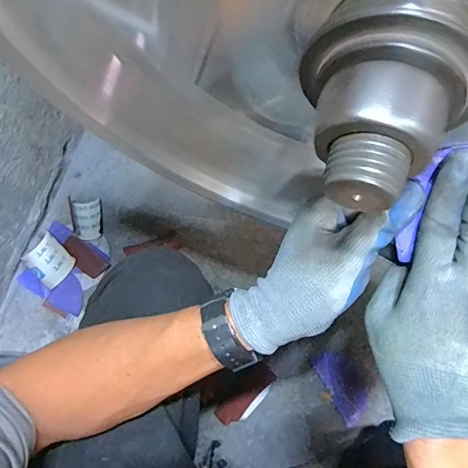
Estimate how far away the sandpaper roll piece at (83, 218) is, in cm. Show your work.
Endpoints: (87, 201), (87, 241)
Physical size: about 8.5 cm
Apparent size = 241 - 201 = 40 px
Focal length: about 410 px
Distance from the camera = focal length * physical size / apparent size = 410 * 8.5 / 40 = 87.1 cm
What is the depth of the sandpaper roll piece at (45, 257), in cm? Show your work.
Endpoints: (34, 247), (65, 278)
Physical size: about 9.0 cm
Apparent size = sqrt((65 - 34)^2 + (278 - 247)^2) = 44 px
Distance from the camera = focal length * physical size / apparent size = 410 * 9.0 / 44 = 83.9 cm
